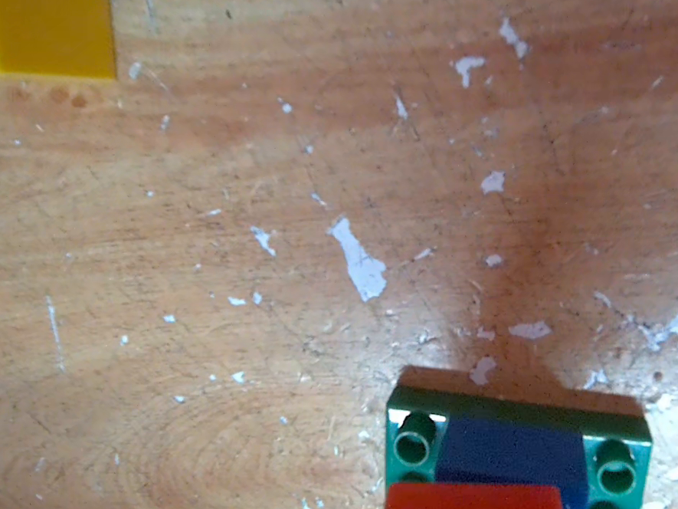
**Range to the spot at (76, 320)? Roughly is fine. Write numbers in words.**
seventeen centimetres

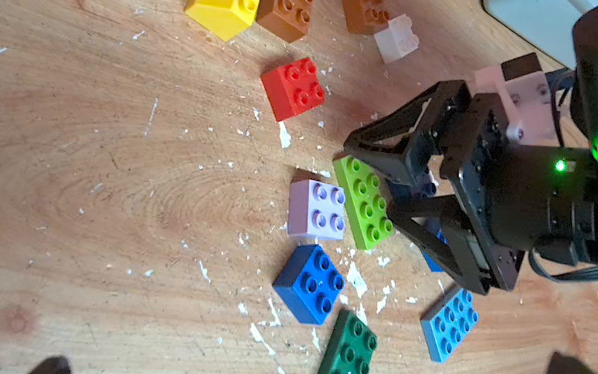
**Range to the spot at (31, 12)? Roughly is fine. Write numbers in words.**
twenty-two centimetres

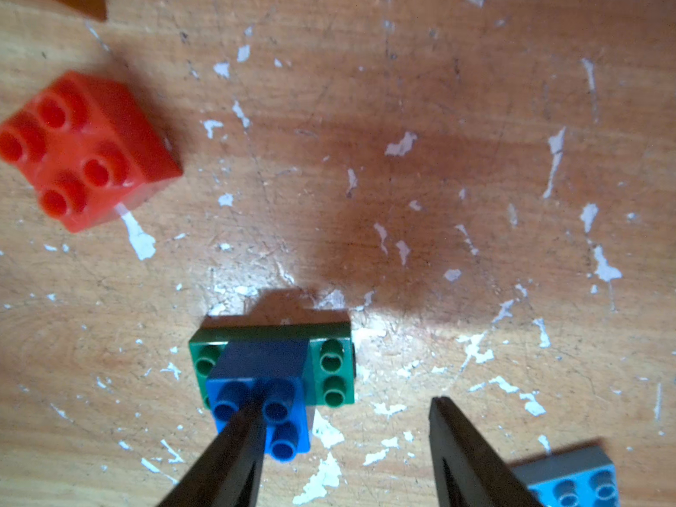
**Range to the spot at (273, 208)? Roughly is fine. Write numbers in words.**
eleven centimetres

